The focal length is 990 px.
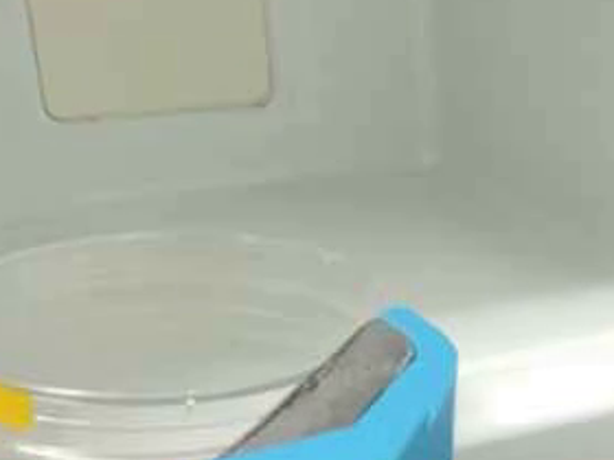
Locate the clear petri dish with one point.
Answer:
[139,388]

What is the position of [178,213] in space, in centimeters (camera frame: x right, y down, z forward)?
(-5.5, -0.7, 44.0)

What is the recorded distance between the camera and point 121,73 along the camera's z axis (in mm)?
443

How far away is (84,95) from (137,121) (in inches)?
0.95

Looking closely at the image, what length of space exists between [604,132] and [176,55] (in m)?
0.198

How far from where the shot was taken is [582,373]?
9.97 inches

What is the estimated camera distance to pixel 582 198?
35.6cm

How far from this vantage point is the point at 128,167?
1.492 ft

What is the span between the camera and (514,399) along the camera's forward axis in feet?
0.798

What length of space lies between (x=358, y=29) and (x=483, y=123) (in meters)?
0.074

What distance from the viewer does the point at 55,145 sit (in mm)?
447

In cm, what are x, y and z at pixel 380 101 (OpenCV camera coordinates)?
(3.4, -6.0, 46.5)

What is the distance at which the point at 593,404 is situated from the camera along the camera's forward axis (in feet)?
0.779

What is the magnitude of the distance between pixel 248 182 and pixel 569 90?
0.545 feet

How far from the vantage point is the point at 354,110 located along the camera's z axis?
0.463 meters
